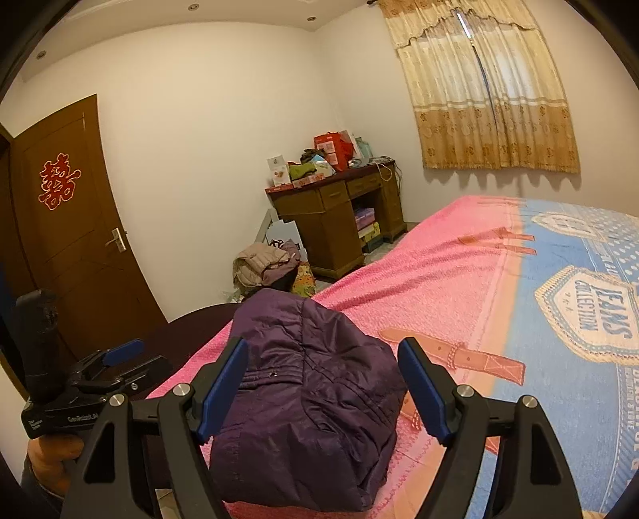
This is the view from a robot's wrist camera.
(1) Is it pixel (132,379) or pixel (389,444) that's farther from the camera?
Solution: pixel (389,444)
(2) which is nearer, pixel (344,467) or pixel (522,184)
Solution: pixel (344,467)
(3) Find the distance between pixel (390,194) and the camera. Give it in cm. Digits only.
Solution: 212.3
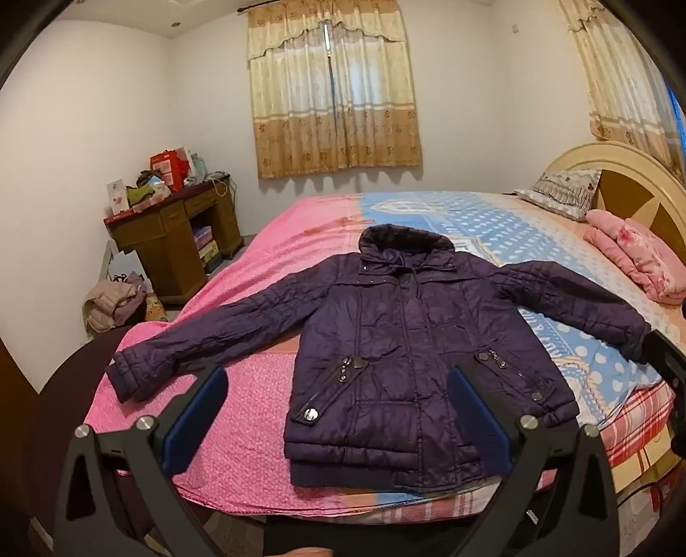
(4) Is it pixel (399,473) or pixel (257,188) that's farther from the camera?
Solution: pixel (257,188)
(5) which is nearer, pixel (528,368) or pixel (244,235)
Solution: pixel (528,368)
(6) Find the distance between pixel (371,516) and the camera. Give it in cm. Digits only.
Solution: 23.1
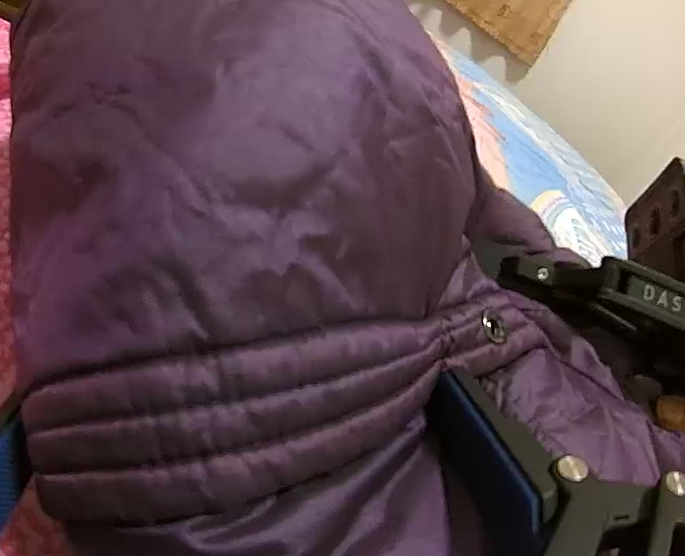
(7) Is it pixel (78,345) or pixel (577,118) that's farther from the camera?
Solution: pixel (577,118)
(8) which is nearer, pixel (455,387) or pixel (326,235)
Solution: pixel (326,235)
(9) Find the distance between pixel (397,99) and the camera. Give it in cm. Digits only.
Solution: 9.4
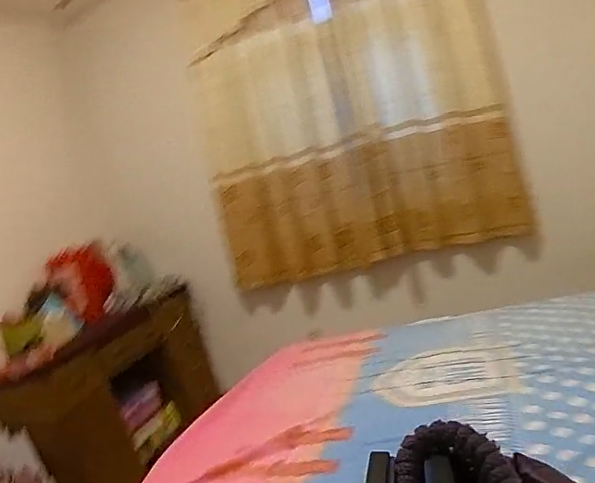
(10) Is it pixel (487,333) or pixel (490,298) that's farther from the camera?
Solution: pixel (490,298)
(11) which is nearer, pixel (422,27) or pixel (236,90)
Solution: pixel (422,27)
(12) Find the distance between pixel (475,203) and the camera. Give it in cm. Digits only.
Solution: 201.6
